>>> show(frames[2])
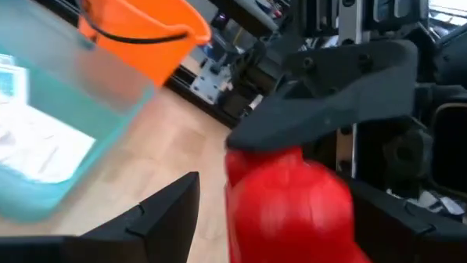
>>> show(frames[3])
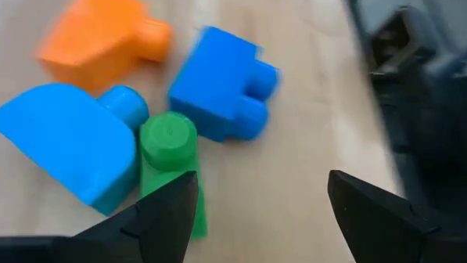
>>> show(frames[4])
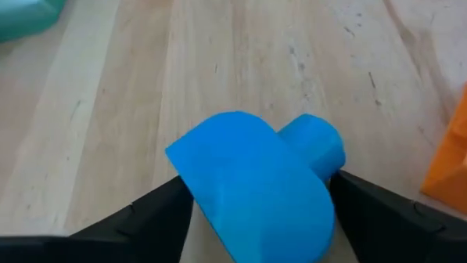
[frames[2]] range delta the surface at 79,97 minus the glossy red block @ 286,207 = 24.2 centimetres
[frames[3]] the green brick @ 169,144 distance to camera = 10.7 centimetres
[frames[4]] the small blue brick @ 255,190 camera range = 7.4 centimetres
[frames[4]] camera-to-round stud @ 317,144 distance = 8.9 centimetres
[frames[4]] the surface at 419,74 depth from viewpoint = 12.3 centimetres
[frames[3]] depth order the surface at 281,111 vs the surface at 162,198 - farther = The surface at 281,111
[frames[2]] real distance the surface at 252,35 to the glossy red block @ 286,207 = 78.1 centimetres
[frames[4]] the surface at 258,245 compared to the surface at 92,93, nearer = The surface at 258,245
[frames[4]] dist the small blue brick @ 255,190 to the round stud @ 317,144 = 3.1 centimetres
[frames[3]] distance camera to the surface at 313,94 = 18.5 centimetres
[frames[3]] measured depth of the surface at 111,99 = 11.6 centimetres
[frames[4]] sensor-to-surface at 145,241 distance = 6.4 centimetres
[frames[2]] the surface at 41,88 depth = 28.5 centimetres
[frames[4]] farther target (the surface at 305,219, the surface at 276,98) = The surface at 276,98
